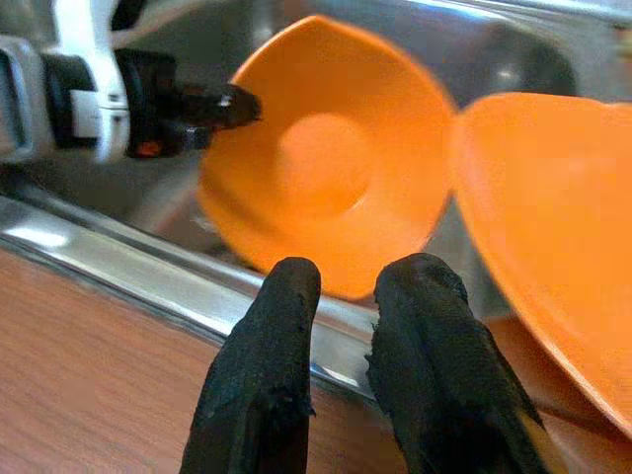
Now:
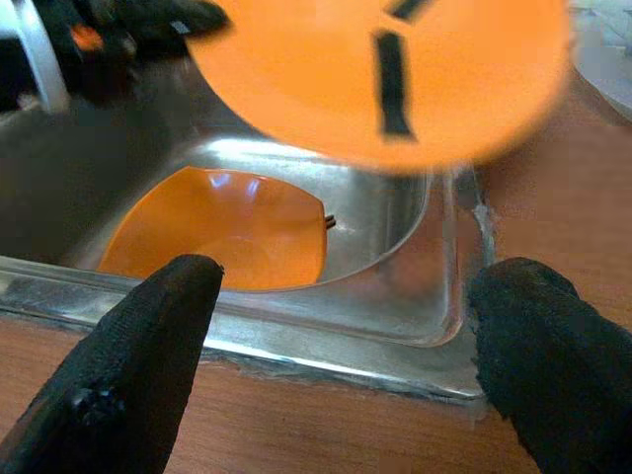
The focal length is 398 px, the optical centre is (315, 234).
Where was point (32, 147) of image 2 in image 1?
hidden
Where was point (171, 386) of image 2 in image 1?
on the gripper
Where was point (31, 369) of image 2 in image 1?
[121, 362]
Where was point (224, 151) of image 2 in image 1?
hidden
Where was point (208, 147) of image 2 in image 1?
hidden
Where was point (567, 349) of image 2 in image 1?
on the gripper
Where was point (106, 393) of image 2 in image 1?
on the gripper
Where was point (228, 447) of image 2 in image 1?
out of view
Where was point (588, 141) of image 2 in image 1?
out of view
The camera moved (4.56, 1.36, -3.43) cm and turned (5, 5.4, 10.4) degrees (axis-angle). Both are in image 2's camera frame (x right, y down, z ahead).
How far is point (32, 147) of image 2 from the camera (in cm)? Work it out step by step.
In image 1: hidden, so can't triangulate
Depth by eye ≈ 35.1 cm
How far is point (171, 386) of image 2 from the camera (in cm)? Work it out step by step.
In image 1: it moves with the camera, so can't triangulate
Depth by eye ≈ 7.3 cm
